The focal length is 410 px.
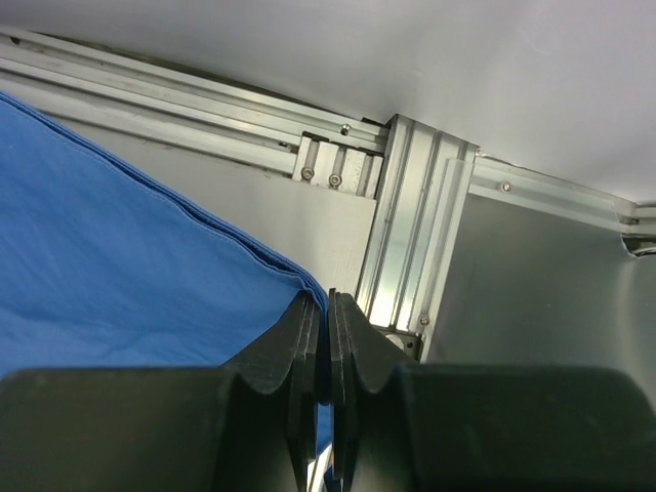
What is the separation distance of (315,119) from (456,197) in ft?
0.553

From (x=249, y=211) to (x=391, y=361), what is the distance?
1.106ft

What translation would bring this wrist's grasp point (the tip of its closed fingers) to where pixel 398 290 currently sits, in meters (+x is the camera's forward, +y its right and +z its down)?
(0.272, 0.078, 0.029)

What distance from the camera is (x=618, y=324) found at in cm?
44.9

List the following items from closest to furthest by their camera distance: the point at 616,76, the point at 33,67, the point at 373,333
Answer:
1. the point at 373,333
2. the point at 616,76
3. the point at 33,67

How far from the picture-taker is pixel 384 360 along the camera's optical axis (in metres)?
0.081

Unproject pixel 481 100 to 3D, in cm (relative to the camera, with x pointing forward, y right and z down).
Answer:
(31.7, 12.3, -11.3)

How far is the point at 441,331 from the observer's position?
42.8 centimetres

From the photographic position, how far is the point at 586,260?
0.442 meters

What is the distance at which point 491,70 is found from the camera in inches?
10.65

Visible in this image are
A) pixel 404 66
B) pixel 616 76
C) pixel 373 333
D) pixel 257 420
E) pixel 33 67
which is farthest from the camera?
pixel 33 67

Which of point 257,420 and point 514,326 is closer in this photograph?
point 257,420

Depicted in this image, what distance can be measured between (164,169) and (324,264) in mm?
183

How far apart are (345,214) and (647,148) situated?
0.847ft

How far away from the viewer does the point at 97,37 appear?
37.9 centimetres

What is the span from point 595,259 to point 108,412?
0.519m

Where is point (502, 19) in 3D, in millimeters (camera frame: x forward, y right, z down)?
(220, 97, -124)

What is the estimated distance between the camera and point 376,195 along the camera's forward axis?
42.6cm

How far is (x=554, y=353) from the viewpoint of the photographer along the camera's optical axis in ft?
1.451

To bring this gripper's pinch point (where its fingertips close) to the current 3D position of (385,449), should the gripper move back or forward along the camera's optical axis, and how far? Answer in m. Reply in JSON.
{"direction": "back", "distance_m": 0.102}

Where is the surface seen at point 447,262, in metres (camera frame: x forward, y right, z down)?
(0.426, 0.128, 0.019)

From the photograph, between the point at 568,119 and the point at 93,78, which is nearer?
the point at 568,119

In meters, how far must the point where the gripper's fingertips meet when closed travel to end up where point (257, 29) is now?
0.230

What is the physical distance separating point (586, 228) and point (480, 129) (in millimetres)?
184

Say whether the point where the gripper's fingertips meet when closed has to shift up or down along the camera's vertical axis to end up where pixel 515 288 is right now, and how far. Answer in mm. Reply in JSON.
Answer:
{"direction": "down", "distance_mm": 29}

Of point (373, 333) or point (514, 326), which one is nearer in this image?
point (373, 333)

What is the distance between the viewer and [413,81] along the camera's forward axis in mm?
317
